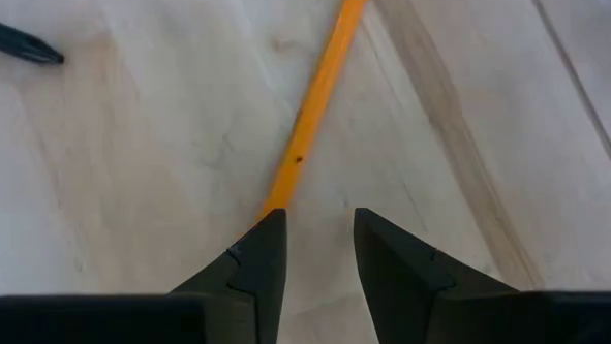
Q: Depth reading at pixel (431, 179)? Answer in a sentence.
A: The distance between the lens and pixel (431, 179) is 10.9 cm.
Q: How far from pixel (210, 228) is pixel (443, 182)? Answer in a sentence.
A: The direct distance between pixel (443, 182) and pixel (210, 228) works out to 7.9 cm.
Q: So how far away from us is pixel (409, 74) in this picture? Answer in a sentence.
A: Measured from the camera, pixel (409, 74) is 10.8 cm away.
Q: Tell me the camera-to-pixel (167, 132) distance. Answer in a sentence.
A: Measured from the camera, pixel (167, 132) is 11.7 cm away.
